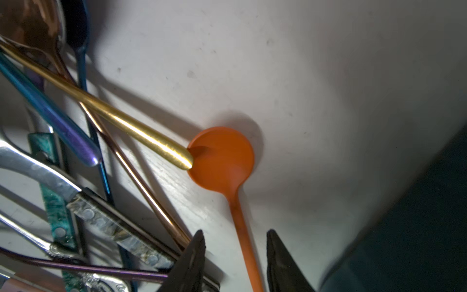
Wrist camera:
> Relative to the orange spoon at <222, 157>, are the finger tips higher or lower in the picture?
lower
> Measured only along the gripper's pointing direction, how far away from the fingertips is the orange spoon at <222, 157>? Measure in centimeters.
2.4
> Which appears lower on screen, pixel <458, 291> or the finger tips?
pixel <458, 291>
